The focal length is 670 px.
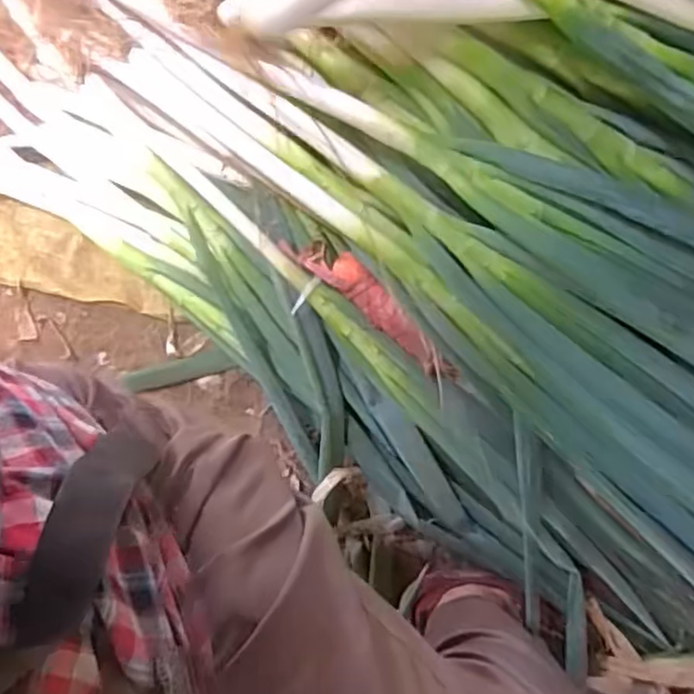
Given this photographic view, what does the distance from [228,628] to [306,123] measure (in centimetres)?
45.4

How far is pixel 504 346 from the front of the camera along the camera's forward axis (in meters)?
0.61

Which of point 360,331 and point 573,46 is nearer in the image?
point 573,46

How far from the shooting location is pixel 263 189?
0.68 metres

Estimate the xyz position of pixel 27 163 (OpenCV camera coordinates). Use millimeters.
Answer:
(-393, -227, 831)

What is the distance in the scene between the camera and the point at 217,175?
70.6 centimetres

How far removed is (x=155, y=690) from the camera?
0.961 ft

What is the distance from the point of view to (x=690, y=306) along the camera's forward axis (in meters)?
0.58

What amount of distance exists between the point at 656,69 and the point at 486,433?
13.92 inches

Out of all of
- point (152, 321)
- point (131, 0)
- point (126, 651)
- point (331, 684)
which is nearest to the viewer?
point (126, 651)

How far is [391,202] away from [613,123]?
7.96 inches

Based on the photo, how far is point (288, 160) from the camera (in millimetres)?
643

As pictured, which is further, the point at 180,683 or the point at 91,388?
the point at 91,388

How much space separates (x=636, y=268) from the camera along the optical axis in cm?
57.5

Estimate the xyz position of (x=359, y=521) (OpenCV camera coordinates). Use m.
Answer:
(0.013, 0.186, 0.720)

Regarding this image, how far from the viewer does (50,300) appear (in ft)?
2.68

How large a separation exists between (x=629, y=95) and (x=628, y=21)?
64mm

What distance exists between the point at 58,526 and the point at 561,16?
0.51m

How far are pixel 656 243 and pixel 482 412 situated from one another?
8.74 inches

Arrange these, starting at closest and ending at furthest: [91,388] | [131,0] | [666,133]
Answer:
[91,388]
[666,133]
[131,0]

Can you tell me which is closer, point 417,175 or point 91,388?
point 91,388

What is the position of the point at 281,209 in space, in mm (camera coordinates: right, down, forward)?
(-66, -138, 677)

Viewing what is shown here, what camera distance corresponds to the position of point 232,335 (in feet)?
2.54
